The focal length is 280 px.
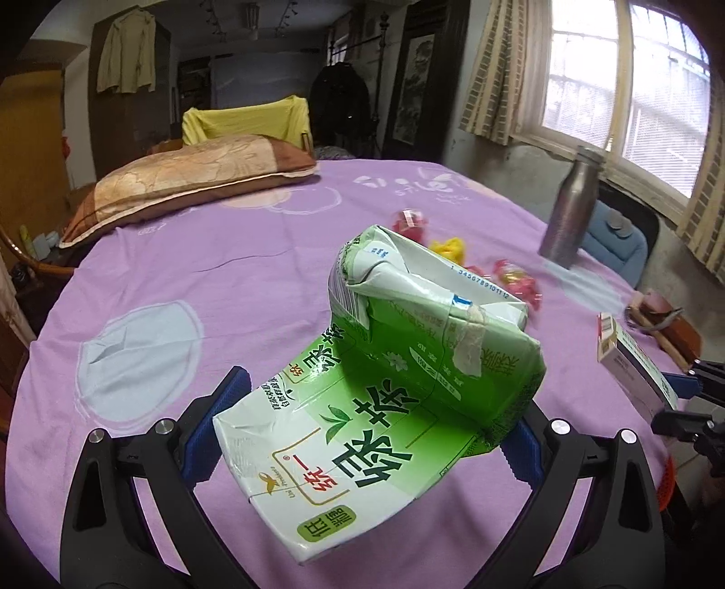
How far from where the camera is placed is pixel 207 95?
328.8 cm

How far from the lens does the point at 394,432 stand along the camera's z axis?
77 mm

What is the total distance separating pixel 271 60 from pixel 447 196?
15.532ft

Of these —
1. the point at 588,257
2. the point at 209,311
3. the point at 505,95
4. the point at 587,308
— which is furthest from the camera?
the point at 505,95

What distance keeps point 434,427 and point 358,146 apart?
2.69 m

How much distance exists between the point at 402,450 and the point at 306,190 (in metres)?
0.55

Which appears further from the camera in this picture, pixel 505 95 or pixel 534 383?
pixel 505 95

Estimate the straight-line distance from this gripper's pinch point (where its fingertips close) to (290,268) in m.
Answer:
0.22

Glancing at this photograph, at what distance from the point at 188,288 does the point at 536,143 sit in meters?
1.55

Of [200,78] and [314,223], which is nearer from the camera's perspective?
[314,223]

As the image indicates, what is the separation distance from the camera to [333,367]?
0.10 m

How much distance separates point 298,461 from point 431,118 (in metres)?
1.94

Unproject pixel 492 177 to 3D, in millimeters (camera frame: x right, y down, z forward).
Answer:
(765, -667, 1442)

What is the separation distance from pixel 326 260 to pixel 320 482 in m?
0.29

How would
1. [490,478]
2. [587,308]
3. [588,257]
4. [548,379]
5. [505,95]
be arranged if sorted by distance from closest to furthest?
[490,478] → [548,379] → [587,308] → [588,257] → [505,95]

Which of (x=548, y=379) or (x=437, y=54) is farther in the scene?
(x=437, y=54)

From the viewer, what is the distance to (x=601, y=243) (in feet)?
2.65

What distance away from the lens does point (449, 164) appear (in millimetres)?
1761

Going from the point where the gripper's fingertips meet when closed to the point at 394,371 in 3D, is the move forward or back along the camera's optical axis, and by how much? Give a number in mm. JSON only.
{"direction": "back", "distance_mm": 40}

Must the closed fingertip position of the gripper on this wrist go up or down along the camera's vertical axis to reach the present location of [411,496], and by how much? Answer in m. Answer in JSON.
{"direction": "down", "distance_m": 0.021}

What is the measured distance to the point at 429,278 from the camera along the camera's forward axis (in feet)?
0.25

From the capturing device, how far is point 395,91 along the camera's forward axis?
5.858 feet

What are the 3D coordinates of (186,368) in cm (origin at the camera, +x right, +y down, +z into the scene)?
(-14.8, 6.6, 19.3)

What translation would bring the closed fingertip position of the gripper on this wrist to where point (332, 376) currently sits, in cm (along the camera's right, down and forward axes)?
(-1.1, -0.5, -3.7)

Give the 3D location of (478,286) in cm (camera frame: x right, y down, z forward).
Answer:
(3.2, -0.1, 7.3)

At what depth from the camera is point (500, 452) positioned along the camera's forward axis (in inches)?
6.26

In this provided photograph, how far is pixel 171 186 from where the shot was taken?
0.41 metres
